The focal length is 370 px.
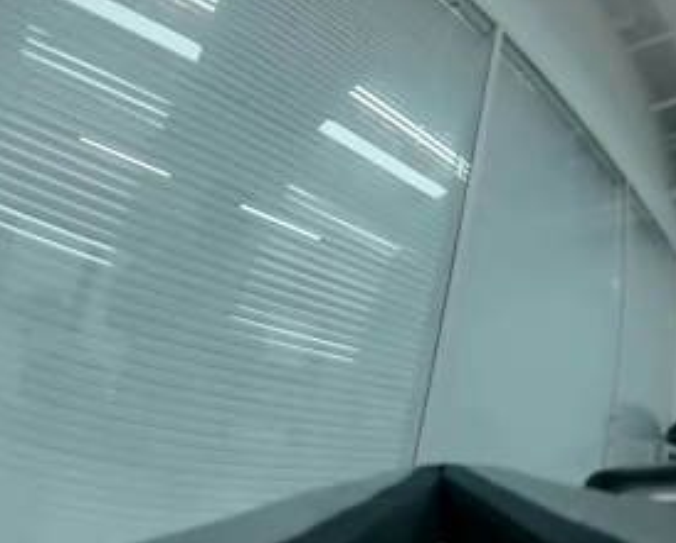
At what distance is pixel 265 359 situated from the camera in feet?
2.827

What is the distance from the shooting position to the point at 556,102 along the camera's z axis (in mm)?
1592

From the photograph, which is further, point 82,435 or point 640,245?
point 640,245

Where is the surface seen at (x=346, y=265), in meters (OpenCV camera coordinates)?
(0.022, -0.017, 0.985)

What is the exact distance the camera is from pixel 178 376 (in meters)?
0.770

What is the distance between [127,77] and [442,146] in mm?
931

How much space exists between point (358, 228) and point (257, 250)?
285 millimetres

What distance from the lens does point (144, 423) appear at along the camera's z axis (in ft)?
2.378

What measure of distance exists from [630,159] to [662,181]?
86.7cm

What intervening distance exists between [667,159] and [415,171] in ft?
10.512

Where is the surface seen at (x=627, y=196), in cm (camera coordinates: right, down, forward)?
(188.9, -53.0, 197.6)

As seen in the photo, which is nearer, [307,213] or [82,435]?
[82,435]

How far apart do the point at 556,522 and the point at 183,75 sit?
0.996 metres

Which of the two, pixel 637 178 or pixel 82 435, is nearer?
pixel 82 435

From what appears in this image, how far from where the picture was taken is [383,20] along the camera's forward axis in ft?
3.639

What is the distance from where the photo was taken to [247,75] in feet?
2.915

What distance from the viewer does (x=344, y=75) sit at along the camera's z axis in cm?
102.2

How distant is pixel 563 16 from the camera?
1.682m

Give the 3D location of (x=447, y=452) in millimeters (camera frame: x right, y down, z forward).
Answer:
(341, 595, 1094)

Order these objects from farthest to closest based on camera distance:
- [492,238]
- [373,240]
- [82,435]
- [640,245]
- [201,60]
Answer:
[640,245] → [492,238] → [373,240] → [201,60] → [82,435]

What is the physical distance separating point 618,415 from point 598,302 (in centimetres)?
77.7

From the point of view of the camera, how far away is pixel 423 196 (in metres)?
1.131

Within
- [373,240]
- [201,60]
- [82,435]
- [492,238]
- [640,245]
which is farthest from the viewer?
[640,245]
